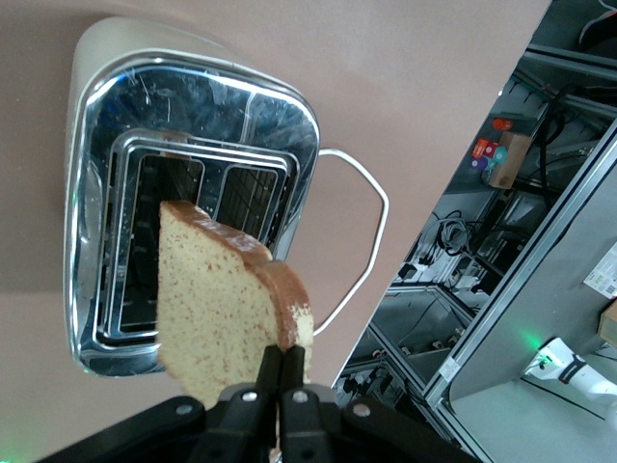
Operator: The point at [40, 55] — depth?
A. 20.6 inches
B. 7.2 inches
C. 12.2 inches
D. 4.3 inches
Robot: C
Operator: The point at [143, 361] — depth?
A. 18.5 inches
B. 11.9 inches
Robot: B
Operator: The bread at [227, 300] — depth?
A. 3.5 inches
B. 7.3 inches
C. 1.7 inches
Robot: B
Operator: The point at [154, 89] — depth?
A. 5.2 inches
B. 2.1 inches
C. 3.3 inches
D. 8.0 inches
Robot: D
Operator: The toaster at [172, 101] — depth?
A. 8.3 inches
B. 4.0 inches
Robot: A
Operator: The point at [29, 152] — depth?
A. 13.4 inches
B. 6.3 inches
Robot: A
